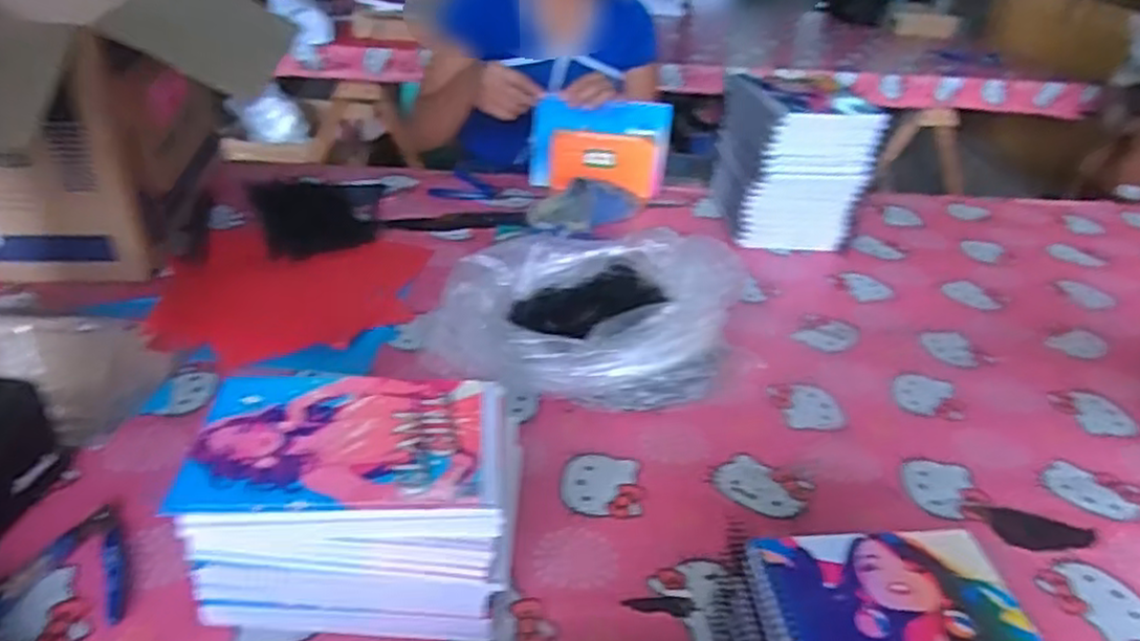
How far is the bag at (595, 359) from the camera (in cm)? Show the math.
Edge pixels: (418, 319), (717, 374)
Actual size ≈ 32.4 cm
Size in pixels = √((717 - 418)² + (374 - 319)²) = 304 px
Focal length ≈ 770 px
Depth = focal length × actual size / size in pixels = 770 × 32.4 / 304 = 82.1 cm
